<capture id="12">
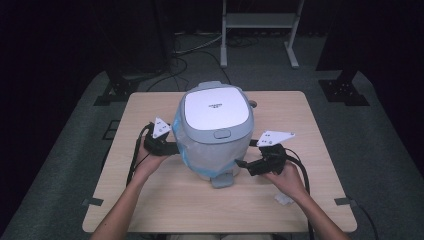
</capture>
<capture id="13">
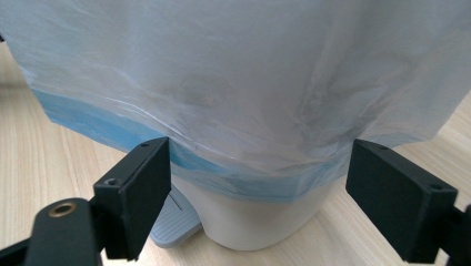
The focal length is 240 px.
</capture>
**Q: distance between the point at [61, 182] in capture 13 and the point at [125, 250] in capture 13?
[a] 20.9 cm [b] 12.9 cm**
a

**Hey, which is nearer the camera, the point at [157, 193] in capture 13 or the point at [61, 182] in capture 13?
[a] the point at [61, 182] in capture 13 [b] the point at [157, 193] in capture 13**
b

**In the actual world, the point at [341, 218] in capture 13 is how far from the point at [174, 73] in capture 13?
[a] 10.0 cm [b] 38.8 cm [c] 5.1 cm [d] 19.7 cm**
d

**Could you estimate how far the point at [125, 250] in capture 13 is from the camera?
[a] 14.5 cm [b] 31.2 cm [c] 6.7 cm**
c

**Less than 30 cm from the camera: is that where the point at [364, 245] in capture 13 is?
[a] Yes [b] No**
a

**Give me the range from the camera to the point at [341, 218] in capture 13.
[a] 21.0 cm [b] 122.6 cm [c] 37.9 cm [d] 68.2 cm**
a

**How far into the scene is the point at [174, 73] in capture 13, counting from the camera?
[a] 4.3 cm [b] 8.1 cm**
b

